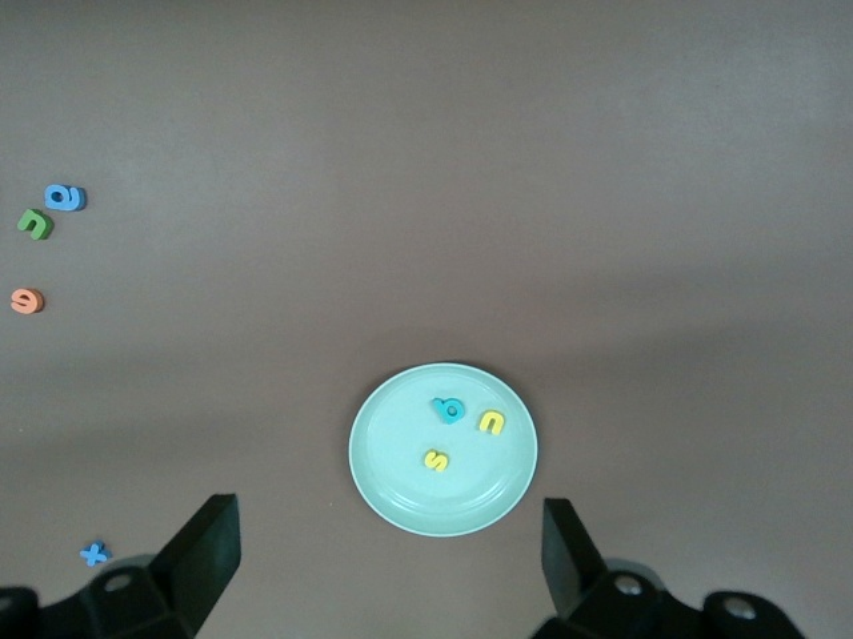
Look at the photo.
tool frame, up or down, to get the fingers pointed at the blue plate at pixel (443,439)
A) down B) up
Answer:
A)
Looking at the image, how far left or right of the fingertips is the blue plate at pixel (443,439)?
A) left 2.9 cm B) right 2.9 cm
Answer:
B)
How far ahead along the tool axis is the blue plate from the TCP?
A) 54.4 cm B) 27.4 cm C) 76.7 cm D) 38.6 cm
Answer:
D)
